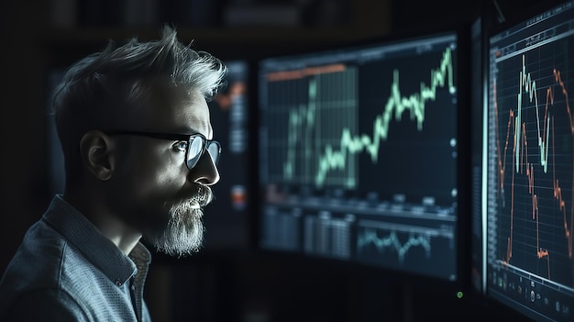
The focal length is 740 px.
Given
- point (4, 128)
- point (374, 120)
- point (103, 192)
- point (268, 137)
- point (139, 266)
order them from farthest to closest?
1. point (4, 128)
2. point (268, 137)
3. point (374, 120)
4. point (139, 266)
5. point (103, 192)

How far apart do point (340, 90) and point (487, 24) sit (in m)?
0.43

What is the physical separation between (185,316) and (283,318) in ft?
0.99

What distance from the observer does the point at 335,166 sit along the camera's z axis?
1509mm

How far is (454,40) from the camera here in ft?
4.09

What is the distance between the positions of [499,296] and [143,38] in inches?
45.5

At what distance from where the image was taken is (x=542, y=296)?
35.6 inches

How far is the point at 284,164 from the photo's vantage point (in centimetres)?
163

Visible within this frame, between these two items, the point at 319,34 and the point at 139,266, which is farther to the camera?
the point at 319,34

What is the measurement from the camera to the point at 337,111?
59.1 inches

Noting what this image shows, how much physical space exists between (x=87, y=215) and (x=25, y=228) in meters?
1.06

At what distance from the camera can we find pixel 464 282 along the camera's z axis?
1.23 metres

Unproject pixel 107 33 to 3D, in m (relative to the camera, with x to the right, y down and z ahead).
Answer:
(-0.45, -0.32, 1.87)

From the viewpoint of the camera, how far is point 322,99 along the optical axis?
1541 millimetres

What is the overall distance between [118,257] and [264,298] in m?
1.08

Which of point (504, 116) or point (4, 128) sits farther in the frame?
point (4, 128)

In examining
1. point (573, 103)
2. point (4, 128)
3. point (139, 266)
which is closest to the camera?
point (573, 103)

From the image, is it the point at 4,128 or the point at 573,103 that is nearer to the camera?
the point at 573,103

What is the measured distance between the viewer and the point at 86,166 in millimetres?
997

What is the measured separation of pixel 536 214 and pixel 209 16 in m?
1.24

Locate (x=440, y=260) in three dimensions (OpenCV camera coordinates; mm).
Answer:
(268, 173, 1293)

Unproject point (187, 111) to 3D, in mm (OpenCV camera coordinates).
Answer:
(-139, -69, 1034)

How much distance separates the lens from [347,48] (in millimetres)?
1467
